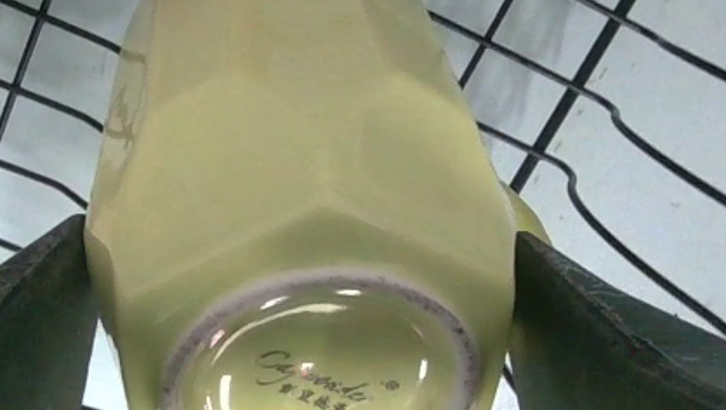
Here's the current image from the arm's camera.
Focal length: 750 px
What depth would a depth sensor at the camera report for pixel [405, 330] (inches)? 4.2 in.
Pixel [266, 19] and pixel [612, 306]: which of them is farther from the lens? Pixel [266, 19].
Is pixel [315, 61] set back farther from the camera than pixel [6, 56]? No.
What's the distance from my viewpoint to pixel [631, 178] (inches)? 11.7 in.
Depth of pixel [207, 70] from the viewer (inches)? 4.5 in.
